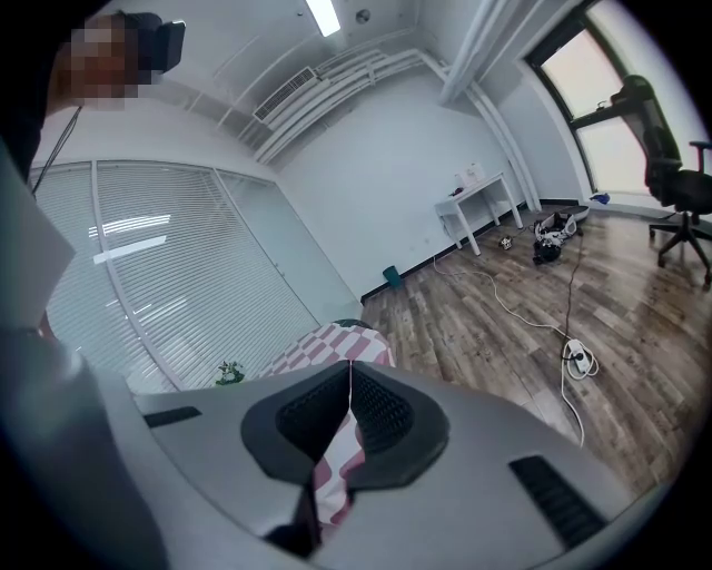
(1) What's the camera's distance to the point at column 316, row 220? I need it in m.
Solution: 2.479
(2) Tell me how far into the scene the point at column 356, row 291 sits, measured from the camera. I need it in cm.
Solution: 275.7
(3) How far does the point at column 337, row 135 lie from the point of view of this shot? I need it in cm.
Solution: 204.0
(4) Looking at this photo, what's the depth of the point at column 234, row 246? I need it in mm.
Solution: 1112
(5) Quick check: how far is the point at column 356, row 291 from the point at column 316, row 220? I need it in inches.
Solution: 50.8
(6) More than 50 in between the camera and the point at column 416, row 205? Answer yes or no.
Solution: yes
